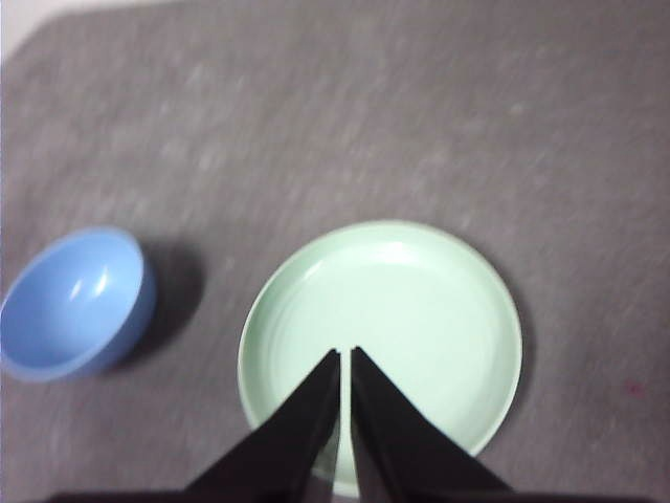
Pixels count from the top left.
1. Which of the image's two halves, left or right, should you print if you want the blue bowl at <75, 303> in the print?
left
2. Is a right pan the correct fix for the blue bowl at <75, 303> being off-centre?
no
